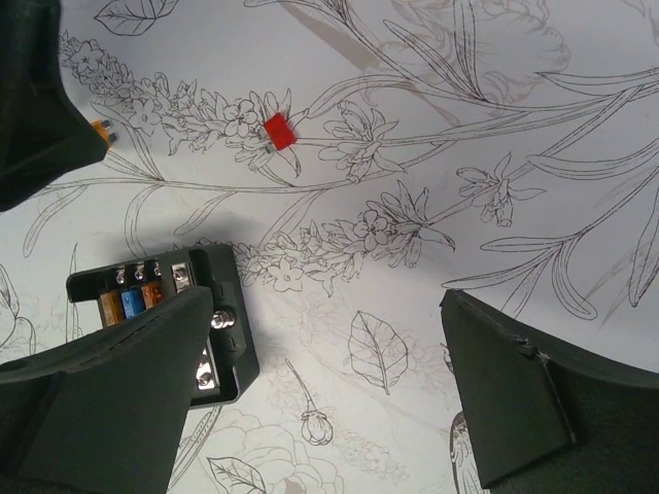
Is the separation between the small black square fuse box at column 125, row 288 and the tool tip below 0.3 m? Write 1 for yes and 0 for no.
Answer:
1
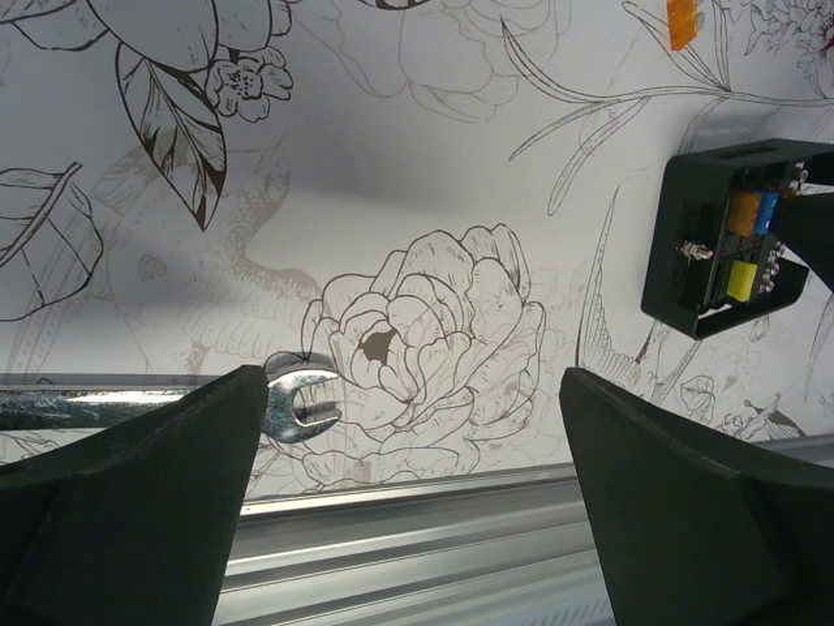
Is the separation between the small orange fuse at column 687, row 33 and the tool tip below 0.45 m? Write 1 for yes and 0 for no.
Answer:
1
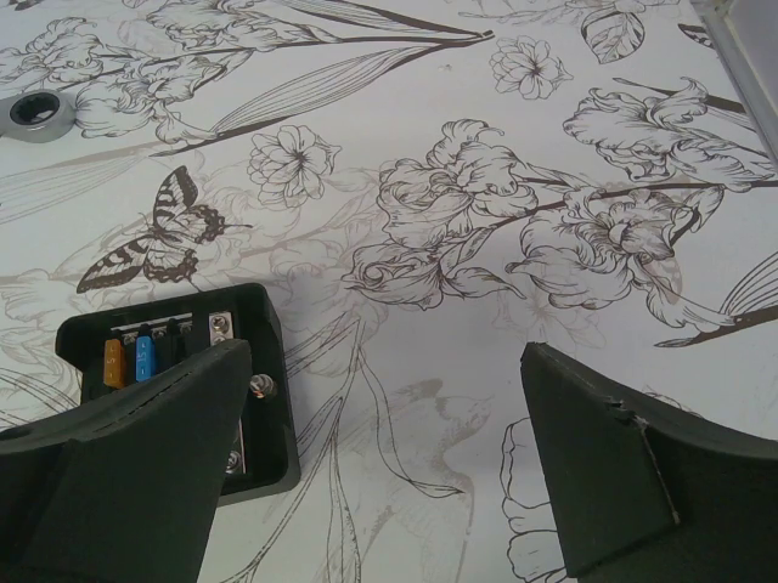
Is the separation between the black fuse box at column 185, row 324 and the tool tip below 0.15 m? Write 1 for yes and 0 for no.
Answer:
1
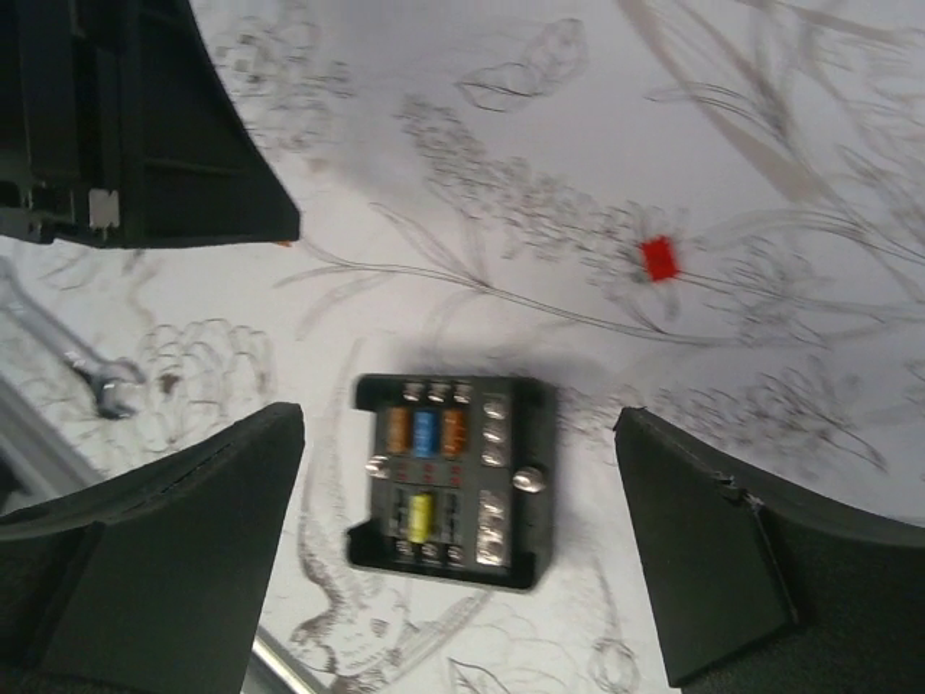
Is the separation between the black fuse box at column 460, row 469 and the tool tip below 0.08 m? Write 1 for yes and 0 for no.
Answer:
0
